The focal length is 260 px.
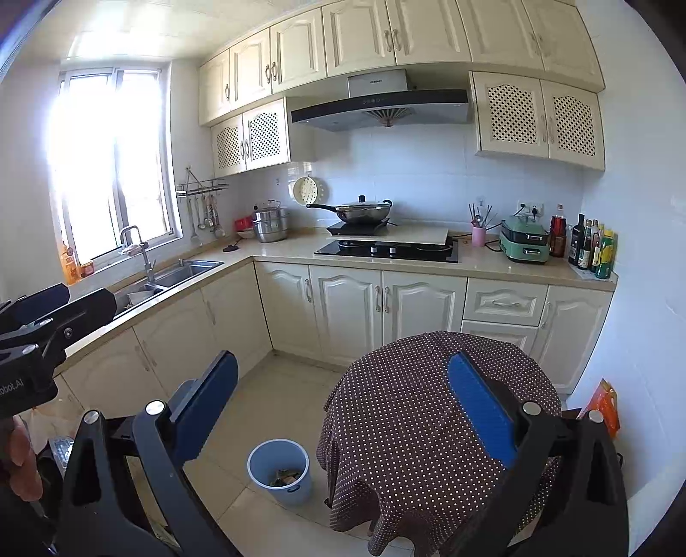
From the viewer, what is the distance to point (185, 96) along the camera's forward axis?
4.411ft

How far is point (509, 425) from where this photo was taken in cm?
6.5

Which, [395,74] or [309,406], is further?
[309,406]

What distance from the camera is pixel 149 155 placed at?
133.0cm

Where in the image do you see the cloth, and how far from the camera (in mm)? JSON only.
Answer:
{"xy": [407, 407], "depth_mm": 534}

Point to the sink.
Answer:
[189, 270]

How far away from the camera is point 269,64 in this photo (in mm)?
1167

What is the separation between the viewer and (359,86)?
110.2 cm

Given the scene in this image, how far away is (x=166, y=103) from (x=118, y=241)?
1032mm

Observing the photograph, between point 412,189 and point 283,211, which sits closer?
point 412,189

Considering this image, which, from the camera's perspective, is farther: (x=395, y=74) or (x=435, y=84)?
(x=435, y=84)

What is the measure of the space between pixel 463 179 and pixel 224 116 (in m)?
1.67

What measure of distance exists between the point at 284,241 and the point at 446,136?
128.1 cm

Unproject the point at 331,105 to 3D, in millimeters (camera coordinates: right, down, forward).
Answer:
(-57, -847, 1097)

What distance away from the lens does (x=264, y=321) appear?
1.71 m

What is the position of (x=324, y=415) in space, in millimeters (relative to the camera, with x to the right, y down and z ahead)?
(-102, 758, 1316)

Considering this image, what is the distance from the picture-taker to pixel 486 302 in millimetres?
1081

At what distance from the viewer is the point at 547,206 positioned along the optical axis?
1.22 m

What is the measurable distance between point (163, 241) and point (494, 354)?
1.96m
